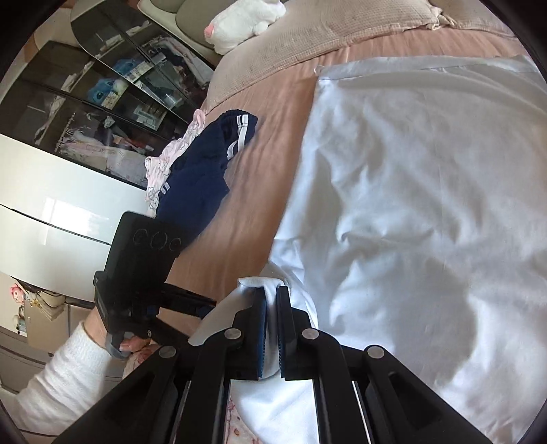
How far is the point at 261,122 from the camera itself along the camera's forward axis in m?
0.320

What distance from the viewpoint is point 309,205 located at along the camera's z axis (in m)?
0.209

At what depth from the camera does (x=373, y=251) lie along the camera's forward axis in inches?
6.00

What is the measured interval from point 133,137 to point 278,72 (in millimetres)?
1238

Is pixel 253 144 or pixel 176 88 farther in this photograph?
pixel 176 88

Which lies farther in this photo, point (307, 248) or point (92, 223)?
point (92, 223)

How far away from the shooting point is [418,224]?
131 millimetres

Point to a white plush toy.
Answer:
(246, 20)

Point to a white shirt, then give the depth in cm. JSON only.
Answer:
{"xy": [410, 170], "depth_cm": 14.3}

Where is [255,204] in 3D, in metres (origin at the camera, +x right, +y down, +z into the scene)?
(-0.024, -0.043, 0.281)

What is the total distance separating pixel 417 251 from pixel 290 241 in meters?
0.120

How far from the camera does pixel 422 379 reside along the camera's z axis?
95mm

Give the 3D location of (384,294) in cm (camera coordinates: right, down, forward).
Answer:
(8.3, 4.4, 13.8)

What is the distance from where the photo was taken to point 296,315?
9.4 centimetres

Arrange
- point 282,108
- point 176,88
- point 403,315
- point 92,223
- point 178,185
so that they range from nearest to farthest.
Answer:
point 403,315 < point 282,108 < point 178,185 < point 92,223 < point 176,88

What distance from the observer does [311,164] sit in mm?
220

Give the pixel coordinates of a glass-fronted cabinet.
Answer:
(85,102)

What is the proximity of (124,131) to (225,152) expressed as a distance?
4.059ft

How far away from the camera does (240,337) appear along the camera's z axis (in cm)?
7.4

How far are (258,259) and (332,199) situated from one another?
11.5 centimetres
